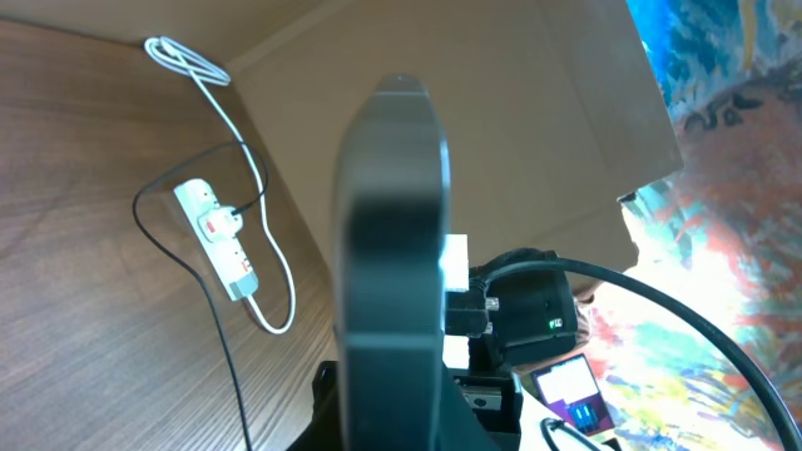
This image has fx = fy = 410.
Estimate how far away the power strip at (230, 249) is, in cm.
64.9
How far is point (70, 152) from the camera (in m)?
0.493
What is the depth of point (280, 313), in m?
0.740
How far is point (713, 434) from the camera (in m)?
2.294
